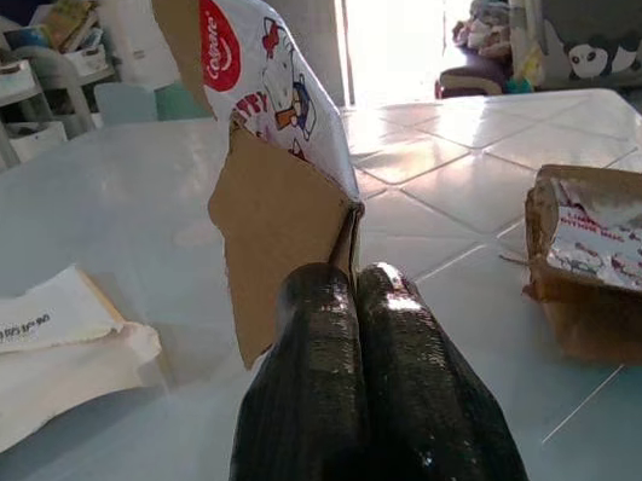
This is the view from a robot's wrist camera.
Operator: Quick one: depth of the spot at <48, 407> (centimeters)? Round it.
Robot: About 21 cm.
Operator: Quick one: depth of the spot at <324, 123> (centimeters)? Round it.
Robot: About 12 cm.
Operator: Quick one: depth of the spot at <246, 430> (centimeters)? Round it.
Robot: About 6 cm.
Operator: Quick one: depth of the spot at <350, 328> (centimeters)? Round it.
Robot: About 7 cm.
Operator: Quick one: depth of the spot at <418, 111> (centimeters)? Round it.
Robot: About 62 cm.
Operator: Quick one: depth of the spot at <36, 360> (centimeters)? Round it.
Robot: About 25 cm.
